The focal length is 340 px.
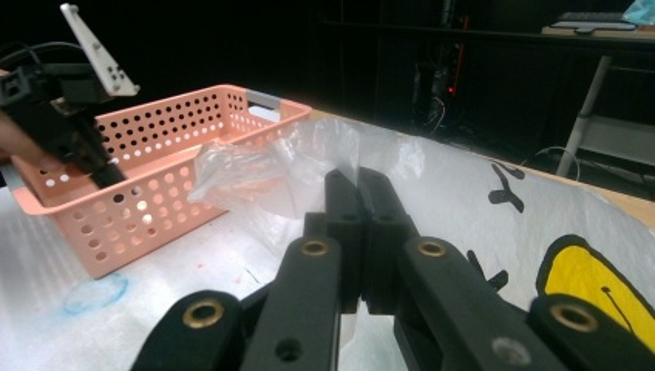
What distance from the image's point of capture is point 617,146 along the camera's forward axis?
1331 millimetres

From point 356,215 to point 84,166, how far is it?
322 mm

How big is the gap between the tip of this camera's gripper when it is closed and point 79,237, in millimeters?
264

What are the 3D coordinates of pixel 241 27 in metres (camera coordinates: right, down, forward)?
(-0.327, -0.609, 1.286)

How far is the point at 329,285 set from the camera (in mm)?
60

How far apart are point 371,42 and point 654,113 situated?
3.563ft

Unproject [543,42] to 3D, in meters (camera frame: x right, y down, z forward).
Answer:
(0.568, -0.376, 0.876)

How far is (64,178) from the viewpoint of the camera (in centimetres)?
41.6

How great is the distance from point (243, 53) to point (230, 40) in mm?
71

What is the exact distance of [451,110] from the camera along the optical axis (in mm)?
1930

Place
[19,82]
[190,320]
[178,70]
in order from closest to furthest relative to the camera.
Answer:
[190,320]
[19,82]
[178,70]

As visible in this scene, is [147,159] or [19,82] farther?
[147,159]

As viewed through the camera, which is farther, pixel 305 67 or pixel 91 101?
pixel 305 67

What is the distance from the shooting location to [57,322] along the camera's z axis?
0.260 m

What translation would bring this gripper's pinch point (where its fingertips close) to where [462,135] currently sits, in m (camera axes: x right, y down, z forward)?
(0.767, -0.293, 1.805)

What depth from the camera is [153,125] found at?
18.64 inches

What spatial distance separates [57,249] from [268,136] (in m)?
0.238

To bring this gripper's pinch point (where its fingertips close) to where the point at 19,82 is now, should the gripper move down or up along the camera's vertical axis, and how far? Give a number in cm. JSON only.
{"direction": "up", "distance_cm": 8.8}

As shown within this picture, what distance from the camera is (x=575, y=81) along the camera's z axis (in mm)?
1403

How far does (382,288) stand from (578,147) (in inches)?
67.10

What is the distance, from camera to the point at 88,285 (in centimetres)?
29.1

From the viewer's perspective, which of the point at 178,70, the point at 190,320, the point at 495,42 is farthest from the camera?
the point at 178,70

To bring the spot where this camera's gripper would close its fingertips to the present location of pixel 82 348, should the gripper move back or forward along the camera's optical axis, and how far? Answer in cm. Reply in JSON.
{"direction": "forward", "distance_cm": 12.7}

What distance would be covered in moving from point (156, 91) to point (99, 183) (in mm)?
885

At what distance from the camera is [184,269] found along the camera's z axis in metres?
0.302

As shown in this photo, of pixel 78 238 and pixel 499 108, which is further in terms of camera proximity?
pixel 499 108

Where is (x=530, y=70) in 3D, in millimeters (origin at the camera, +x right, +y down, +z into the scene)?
(945, -533, 1547)
